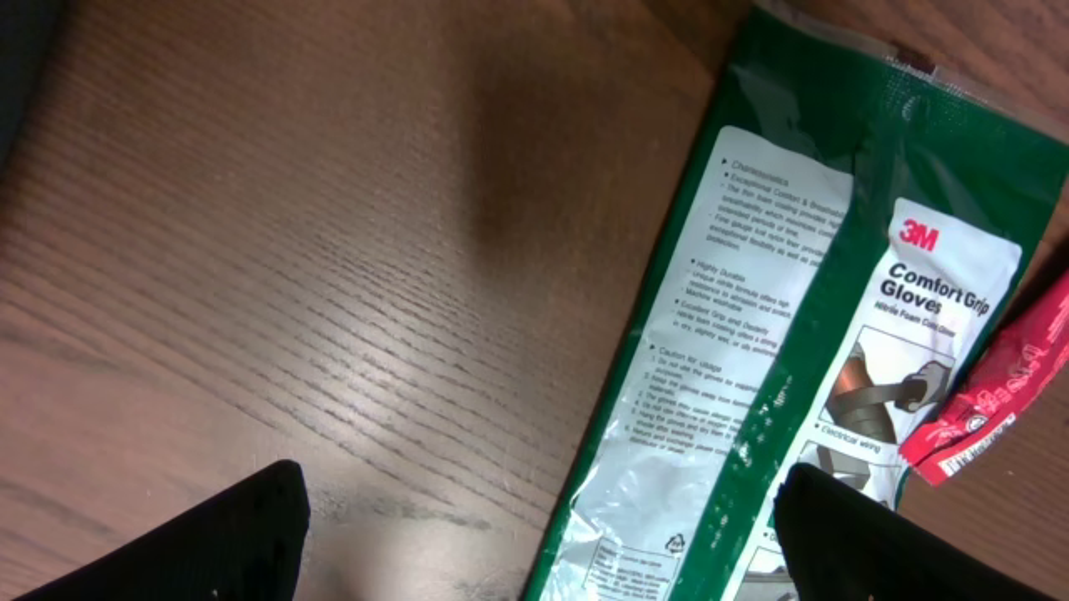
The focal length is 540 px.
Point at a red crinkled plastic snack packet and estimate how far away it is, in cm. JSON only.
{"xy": [1019, 366], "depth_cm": 20.2}
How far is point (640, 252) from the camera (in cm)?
19.8
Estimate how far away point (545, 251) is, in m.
0.196
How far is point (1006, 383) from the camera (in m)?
0.202
